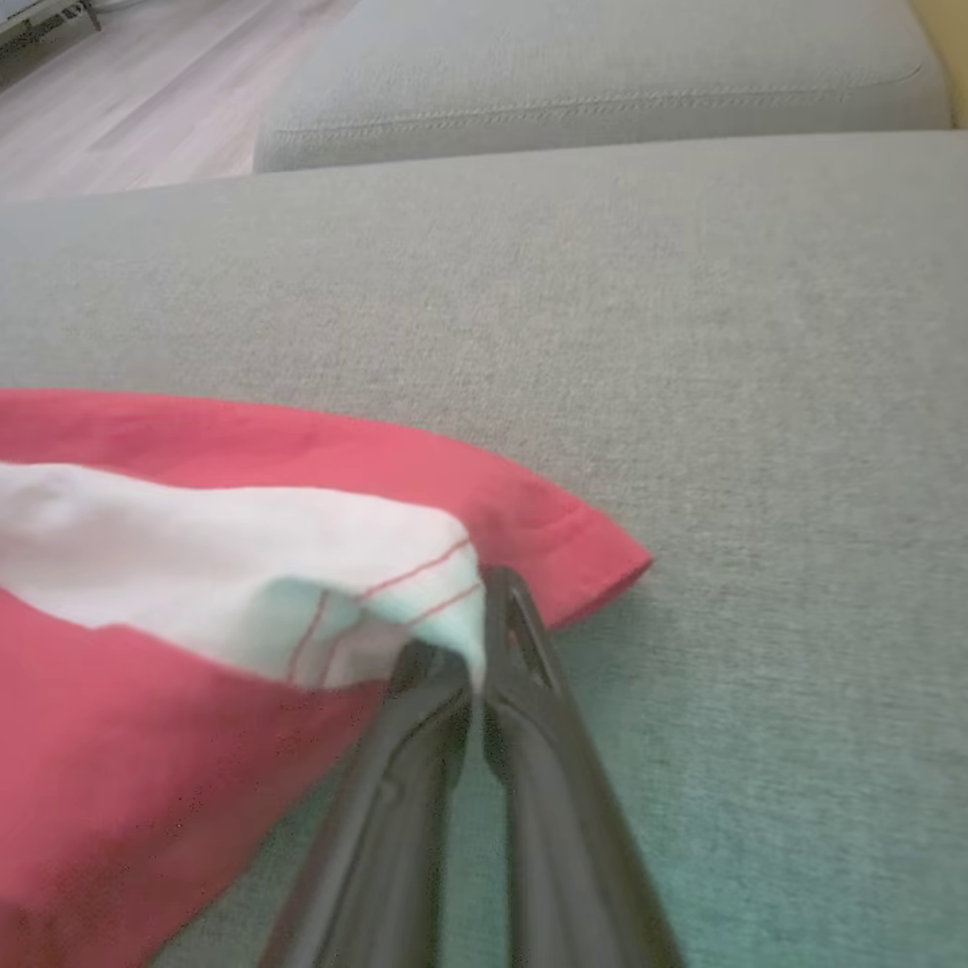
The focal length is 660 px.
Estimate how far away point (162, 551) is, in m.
0.13
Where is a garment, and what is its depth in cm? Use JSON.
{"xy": [18, 616], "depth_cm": 14.1}
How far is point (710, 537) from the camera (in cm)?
16.9
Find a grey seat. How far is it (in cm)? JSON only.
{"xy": [436, 78], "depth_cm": 50.9}
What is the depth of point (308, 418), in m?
0.17
